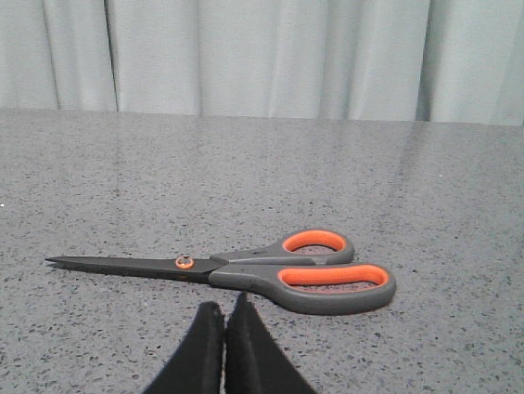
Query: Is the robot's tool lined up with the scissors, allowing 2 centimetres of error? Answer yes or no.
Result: no
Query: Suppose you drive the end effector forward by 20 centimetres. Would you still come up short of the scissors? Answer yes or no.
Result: no
